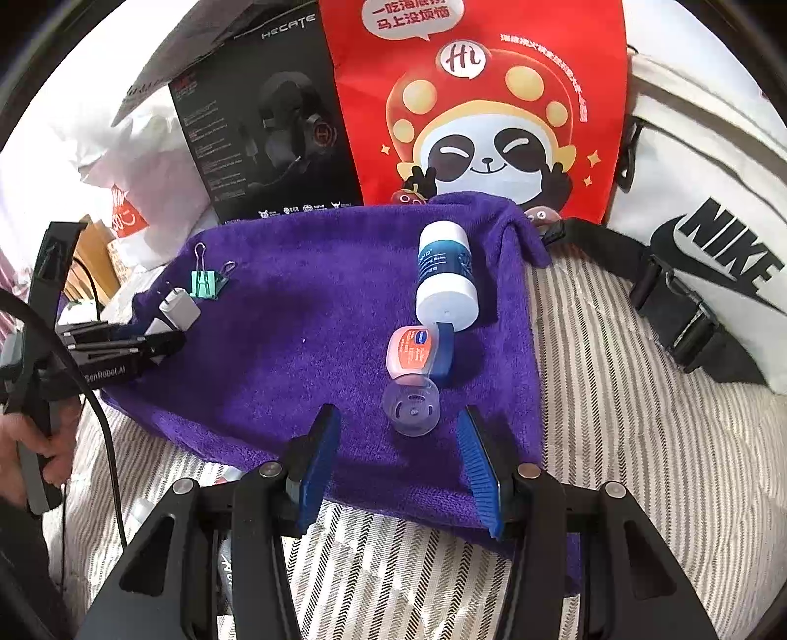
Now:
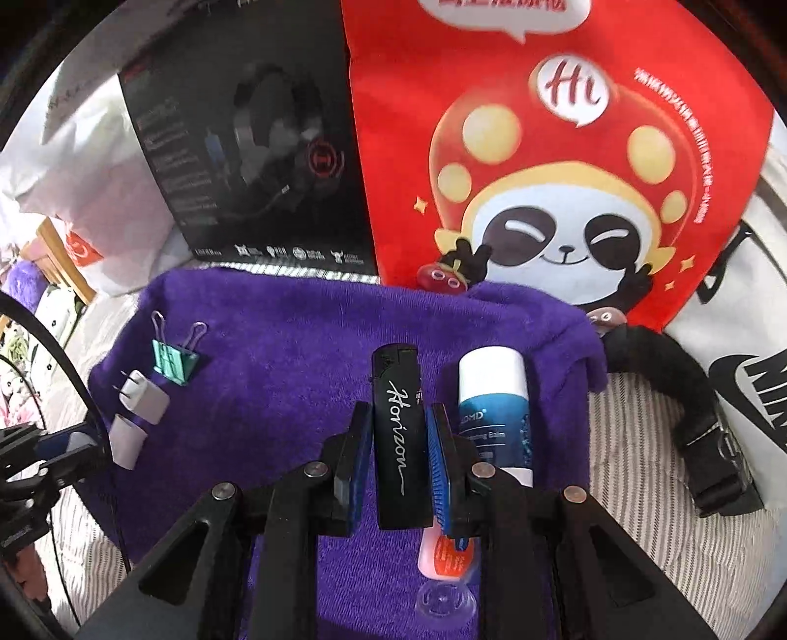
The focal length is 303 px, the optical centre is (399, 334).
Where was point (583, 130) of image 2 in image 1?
[474, 80]
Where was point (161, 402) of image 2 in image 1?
[194, 312]
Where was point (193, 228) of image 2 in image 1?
[224, 202]
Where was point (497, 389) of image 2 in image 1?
[441, 239]
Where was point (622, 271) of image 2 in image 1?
[539, 172]
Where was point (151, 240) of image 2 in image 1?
[187, 215]
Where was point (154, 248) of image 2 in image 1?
[189, 223]
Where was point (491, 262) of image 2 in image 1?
[437, 180]
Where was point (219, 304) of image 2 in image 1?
[245, 243]
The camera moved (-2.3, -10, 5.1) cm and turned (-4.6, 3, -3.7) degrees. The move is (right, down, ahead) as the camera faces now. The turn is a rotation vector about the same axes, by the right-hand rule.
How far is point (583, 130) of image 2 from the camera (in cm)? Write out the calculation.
In image 1: (474, 80)
Lens distortion: too large to triangulate
Depth by eye ≈ 9.2 cm
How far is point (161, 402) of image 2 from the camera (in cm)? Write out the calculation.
In image 1: (194, 312)
Lens distortion: too large to triangulate
Depth by eye ≈ 16.5 cm
